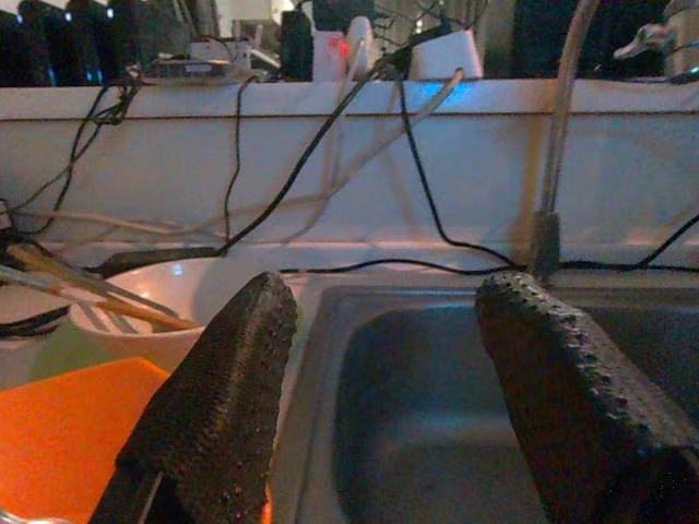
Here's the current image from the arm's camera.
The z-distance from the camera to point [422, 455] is 50.3 centimetres.
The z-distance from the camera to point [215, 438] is 6.1 centimetres.
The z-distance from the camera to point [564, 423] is 6.8 centimetres.
